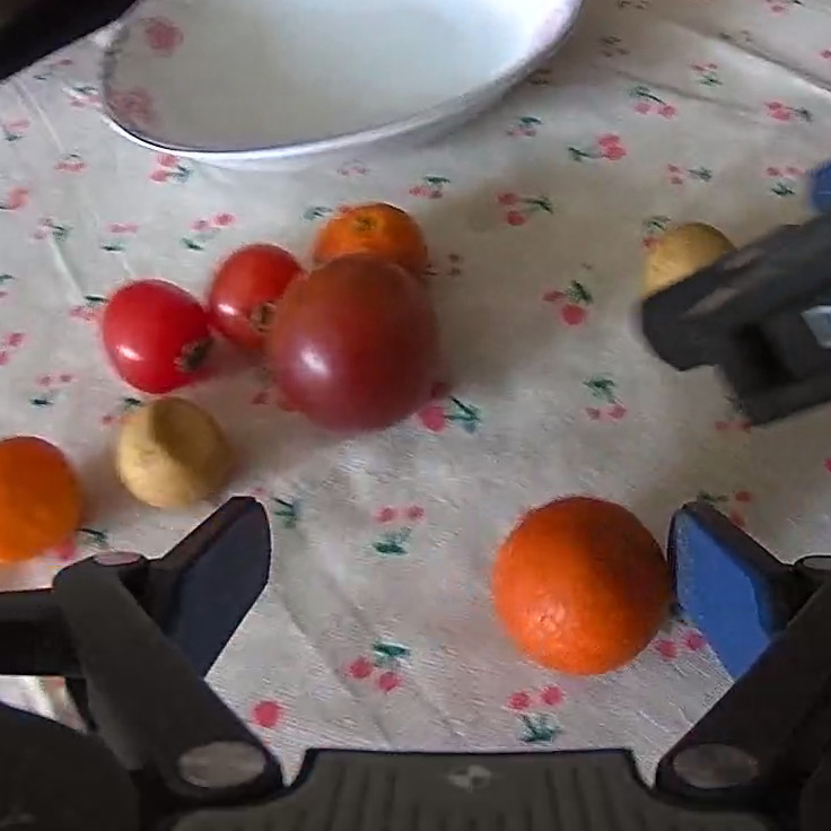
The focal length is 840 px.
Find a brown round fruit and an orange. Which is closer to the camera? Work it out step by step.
Brown round fruit: at (351, 343), depth ~ 18.4 cm
Orange: at (584, 593), depth ~ 13.7 cm
Compare the depths: 13.7 < 18.4
Closer to the camera: orange
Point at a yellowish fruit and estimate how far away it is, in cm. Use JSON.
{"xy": [176, 455], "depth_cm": 18.3}
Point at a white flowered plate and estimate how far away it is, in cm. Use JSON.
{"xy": [364, 27], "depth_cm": 32.6}
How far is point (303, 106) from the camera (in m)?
0.295
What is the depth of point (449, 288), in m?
0.237
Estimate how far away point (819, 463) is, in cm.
18.3
